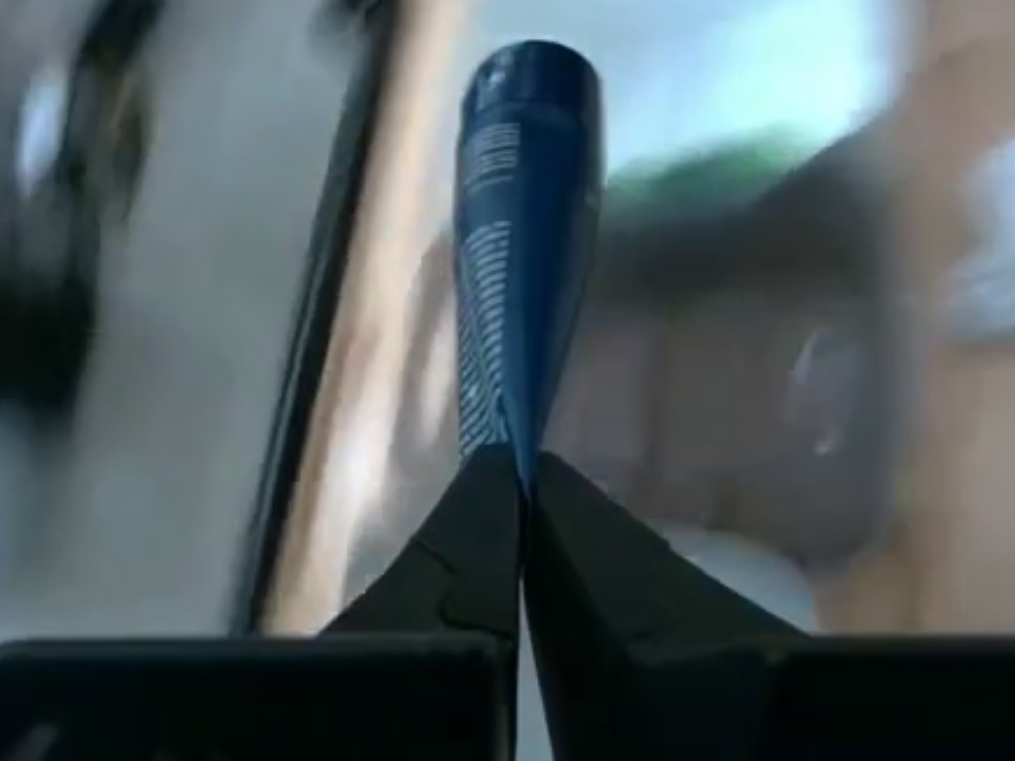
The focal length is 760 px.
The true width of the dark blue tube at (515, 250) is 20 mm.
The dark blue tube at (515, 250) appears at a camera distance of 115 mm.
